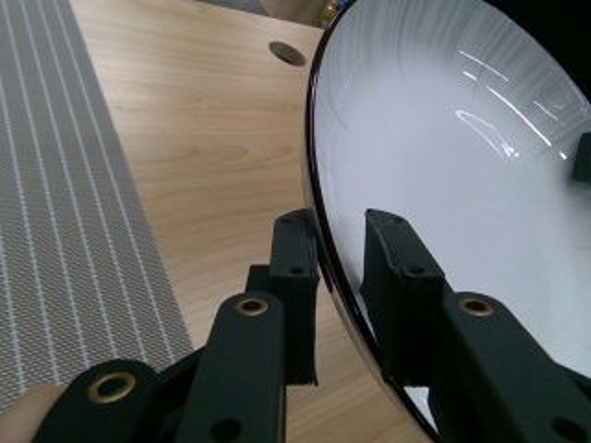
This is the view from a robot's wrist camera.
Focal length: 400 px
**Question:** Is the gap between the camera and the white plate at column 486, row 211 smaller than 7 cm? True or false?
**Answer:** False

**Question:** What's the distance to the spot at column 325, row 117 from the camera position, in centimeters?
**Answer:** The distance from the camera to the spot at column 325, row 117 is 12.3 cm.

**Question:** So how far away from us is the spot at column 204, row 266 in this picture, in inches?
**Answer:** In camera coordinates, the spot at column 204, row 266 has a depth of 9.9 in.

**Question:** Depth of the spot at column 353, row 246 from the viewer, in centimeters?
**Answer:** The range from the camera to the spot at column 353, row 246 is 11.4 cm.

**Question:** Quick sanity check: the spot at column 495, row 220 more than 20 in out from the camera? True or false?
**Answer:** False

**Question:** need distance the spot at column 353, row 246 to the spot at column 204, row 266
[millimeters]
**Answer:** Measured in 3D, the distance from the spot at column 353, row 246 to the spot at column 204, row 266 is 158 mm.

